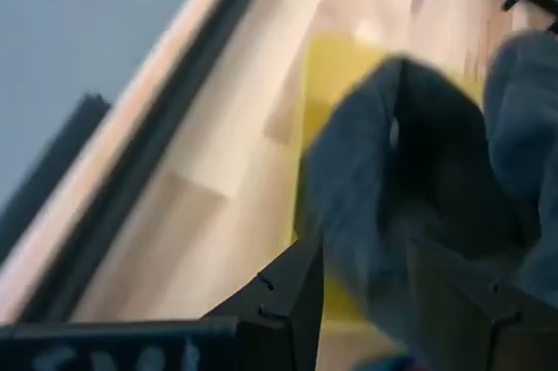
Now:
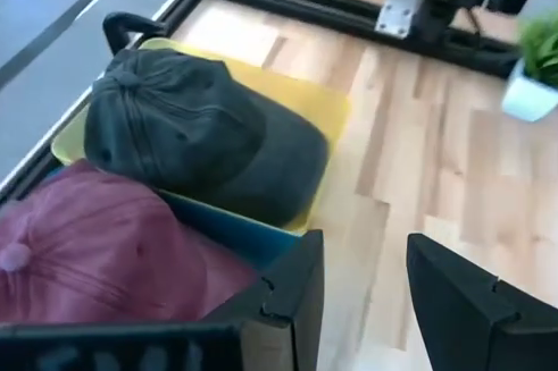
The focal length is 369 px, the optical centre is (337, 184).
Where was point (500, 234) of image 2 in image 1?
out of view
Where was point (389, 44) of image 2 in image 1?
[537, 5]
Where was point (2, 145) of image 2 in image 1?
out of view
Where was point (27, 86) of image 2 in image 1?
out of view
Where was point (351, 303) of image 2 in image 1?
out of view
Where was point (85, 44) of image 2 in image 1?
out of view
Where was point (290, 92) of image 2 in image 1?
[452, 51]
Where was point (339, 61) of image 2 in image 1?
[492, 17]
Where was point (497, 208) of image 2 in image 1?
out of view
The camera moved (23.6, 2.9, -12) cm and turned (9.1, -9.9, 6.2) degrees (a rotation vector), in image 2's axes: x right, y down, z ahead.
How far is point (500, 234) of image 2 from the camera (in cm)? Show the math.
In image 1: out of view, so can't triangulate
Depth by eye: about 42.9 cm
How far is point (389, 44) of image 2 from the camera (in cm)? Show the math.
In image 1: (537, 5)
Lens distortion: small
Corrected for the turn = (537, 5) rotated by (-9.1, 9.9, -6.2) degrees = (591, 33)
Shift in x = 591 - 389 = 202 px
Pixels from centre = 591 - 337 = 254 px
Depth = (focal length * move right - pixels from centre * move ahead) / shift = (369 * 23.6 - 254 * (-12)) / 202 = (8708.4 - (-3048)) / 202 = 11756.4 / 202 = 58.2 cm
